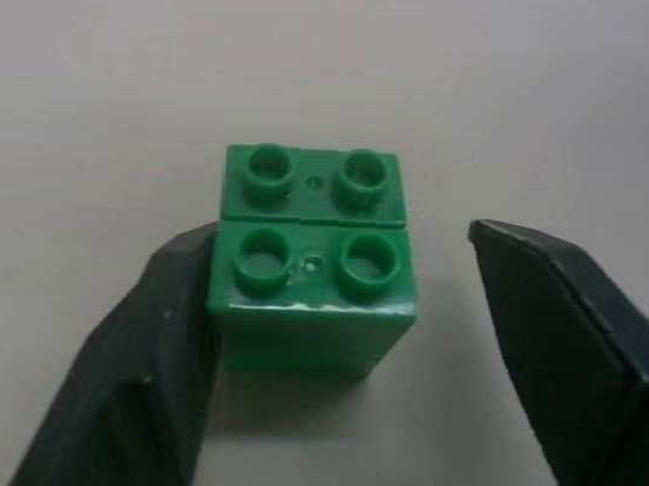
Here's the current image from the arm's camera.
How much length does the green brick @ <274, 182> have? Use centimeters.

roughly 3 cm

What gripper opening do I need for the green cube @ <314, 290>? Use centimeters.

roughly 3 cm

